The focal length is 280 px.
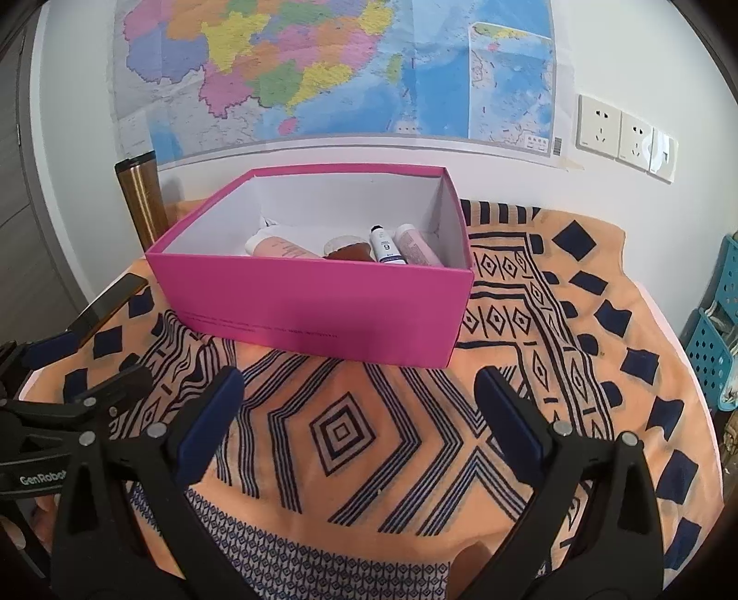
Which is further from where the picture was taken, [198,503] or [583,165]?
[583,165]

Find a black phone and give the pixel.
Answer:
[109, 300]

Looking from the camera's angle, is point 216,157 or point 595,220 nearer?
point 595,220

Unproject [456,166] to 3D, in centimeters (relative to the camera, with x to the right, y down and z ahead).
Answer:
(14.4, -18.1, 37.2)

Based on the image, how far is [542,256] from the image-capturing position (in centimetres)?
35.9

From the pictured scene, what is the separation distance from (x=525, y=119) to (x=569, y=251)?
20.9cm

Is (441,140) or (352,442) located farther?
(441,140)

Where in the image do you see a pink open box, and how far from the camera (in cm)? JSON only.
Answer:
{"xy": [318, 305], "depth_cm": 21.0}

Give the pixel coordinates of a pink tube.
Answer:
(282, 249)

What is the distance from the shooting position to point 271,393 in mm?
224

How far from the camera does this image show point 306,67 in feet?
1.059

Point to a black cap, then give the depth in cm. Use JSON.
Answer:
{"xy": [376, 228], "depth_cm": 38.4}

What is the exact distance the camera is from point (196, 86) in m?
0.356

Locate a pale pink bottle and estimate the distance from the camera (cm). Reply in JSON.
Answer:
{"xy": [415, 245], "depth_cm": 31.7}

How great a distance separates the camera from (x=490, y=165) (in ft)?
1.171

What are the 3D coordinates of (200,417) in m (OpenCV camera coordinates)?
(-0.047, 0.038, 0.069)

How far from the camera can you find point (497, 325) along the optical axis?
10.54 inches

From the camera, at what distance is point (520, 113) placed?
295mm

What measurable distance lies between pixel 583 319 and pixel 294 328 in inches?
12.60

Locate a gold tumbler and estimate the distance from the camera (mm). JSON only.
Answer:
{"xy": [141, 203], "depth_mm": 374}

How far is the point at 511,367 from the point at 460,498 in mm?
130

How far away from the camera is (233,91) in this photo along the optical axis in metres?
0.360

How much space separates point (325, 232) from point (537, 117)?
1.219ft
